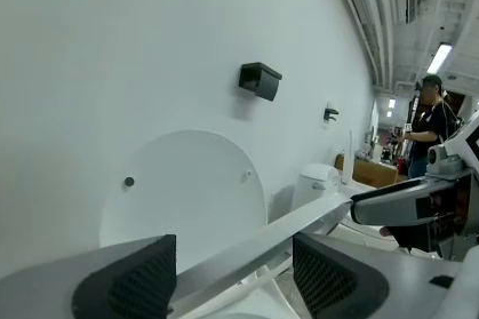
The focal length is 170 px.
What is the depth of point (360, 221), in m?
0.15
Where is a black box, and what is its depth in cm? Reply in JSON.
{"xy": [261, 79], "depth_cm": 65.8}
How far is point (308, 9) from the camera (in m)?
0.94
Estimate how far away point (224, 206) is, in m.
0.37
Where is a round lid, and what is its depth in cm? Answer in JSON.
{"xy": [190, 186], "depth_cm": 32.7}
